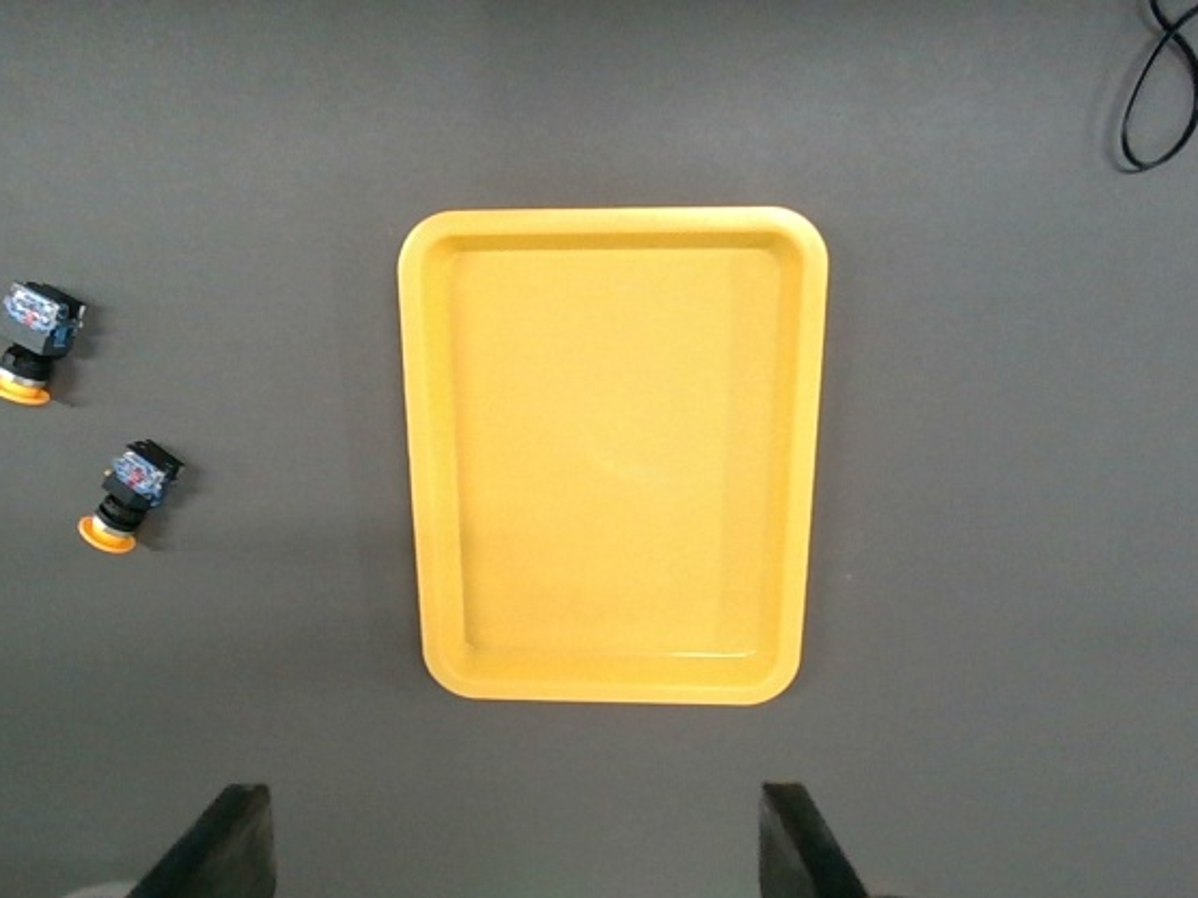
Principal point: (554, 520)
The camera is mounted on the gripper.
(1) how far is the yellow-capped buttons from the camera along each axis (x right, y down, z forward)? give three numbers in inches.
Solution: (-14.0, -4.8, 22.1)
